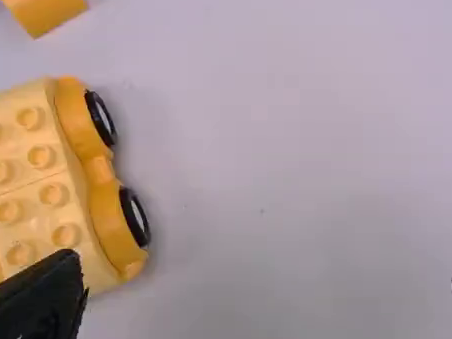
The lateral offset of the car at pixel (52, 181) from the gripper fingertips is 83 millimeters to the left.
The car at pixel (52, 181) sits 149 millimeters from the camera.
